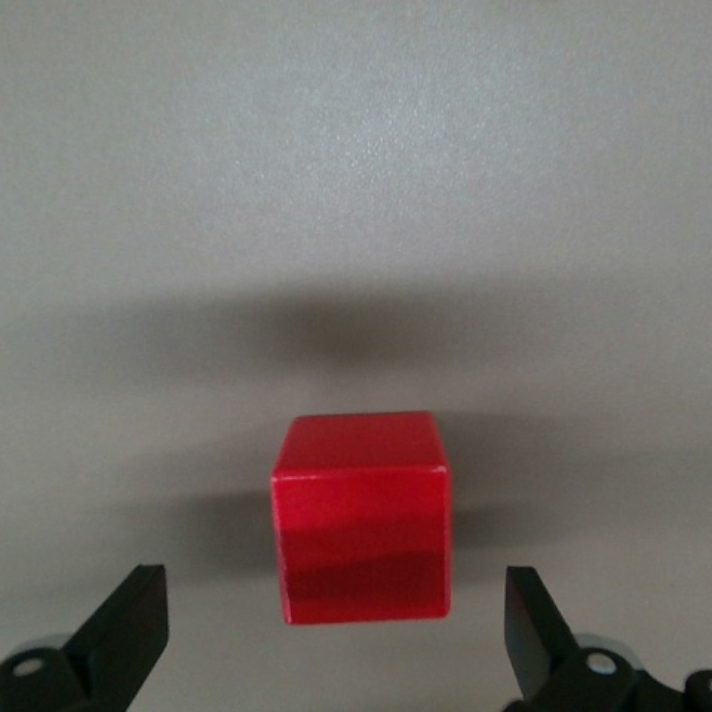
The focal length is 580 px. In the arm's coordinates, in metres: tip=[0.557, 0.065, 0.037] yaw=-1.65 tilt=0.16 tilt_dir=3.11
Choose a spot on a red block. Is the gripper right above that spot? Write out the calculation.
Red block: at (361, 490)
Spot straight below the gripper: (338, 579)
Error right in the image ~ 0.007 m
Error up in the image ~ 0.028 m
Image right, in the arm's axes = (cos(yaw), sin(yaw)) = (cos(-1.65), sin(-1.65)) = (-0.079, -0.997)
Image up, in the arm's axes = (-sin(yaw), cos(yaw)) = (0.997, -0.079)
Move = error right * image right + error up * image up = 0.007 * (-0.079, -0.997) + 0.028 * (0.997, -0.079) = (0.027, -0.009) m
New position = tip + move = (0.557, 0.065) + (0.027, -0.009) = (0.584, 0.056) m
Distance to move = sqrt(0.027**2 + (-0.009)**2) = 0.028 m
Lined up (within 0.02 m)? 0.028 >= 0.02, so no
